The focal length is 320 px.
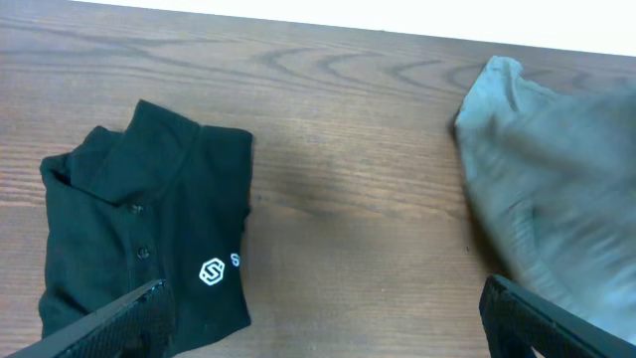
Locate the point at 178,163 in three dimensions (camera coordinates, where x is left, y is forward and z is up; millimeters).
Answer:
(148, 336, 17)

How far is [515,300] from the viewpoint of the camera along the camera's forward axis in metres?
0.074

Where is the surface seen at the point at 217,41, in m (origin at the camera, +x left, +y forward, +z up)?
(0.159, 0.496, 0.214)

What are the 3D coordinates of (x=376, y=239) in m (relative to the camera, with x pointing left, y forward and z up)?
(-0.063, 0.365, -0.067)

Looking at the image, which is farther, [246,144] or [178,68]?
[178,68]

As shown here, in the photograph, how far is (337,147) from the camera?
1.385ft

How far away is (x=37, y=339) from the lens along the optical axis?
279 mm

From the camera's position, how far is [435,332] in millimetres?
323

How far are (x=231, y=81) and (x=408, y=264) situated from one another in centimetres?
34.0

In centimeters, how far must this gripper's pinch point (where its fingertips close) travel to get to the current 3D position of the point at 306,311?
24.4

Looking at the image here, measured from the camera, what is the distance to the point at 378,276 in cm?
34.4

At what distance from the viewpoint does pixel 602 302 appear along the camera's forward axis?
0.312 metres

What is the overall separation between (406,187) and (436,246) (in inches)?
3.12

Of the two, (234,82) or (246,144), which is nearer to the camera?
(246,144)

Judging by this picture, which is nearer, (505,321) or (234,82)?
(505,321)

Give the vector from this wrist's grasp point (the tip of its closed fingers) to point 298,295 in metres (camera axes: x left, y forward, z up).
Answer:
(0.021, 0.230, -0.083)

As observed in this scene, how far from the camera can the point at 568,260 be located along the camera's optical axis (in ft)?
1.092

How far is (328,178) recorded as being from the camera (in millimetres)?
398

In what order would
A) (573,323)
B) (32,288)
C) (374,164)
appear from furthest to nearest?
(374,164) > (32,288) > (573,323)

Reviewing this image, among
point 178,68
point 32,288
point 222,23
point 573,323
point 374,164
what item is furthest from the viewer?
point 222,23

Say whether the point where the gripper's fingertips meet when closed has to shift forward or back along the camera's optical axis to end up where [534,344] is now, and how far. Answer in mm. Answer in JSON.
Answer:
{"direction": "back", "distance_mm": 27}

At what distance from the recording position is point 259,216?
36.2cm

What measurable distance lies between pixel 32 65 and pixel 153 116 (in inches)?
9.56

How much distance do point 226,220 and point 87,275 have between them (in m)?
0.121

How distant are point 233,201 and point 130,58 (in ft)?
0.966

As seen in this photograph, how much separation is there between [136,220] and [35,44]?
35.7cm

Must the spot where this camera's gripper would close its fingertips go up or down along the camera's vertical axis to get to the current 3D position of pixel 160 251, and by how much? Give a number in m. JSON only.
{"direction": "down", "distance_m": 0.030}
